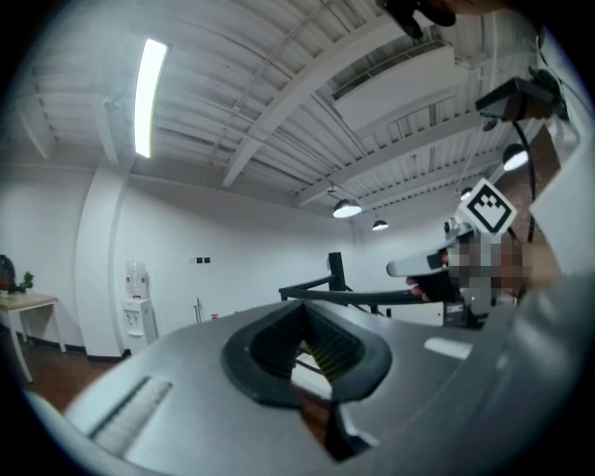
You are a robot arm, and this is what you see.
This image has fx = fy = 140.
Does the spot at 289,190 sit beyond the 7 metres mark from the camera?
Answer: No.
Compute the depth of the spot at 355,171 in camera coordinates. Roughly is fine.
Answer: 2.3 metres.
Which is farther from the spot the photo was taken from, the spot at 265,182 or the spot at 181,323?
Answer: The spot at 265,182.
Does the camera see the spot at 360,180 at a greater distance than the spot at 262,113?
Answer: Yes.
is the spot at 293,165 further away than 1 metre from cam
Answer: Yes.
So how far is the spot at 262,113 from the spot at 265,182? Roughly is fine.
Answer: 1.6 metres.
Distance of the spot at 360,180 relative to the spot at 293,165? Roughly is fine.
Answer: 1.7 metres.
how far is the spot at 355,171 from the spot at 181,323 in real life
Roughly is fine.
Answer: 3.7 metres.
